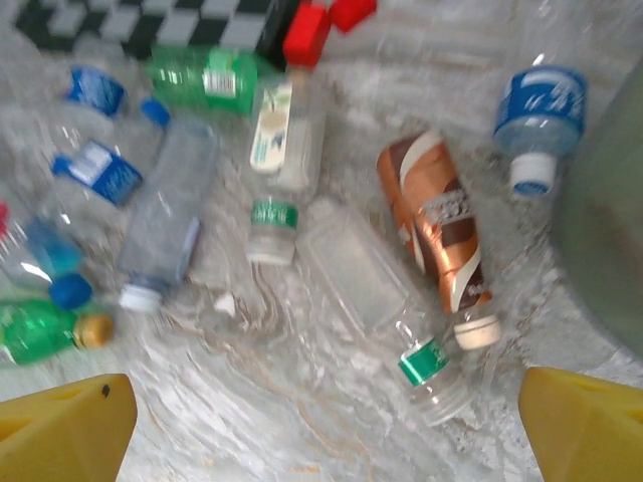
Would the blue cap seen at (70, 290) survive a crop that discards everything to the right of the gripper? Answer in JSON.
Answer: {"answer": "yes"}
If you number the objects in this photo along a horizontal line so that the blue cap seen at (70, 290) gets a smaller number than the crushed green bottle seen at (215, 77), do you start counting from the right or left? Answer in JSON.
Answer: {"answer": "left"}
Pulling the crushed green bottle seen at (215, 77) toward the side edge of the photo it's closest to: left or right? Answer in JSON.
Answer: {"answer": "left"}
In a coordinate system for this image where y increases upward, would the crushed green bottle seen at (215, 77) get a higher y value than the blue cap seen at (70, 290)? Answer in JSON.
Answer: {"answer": "yes"}
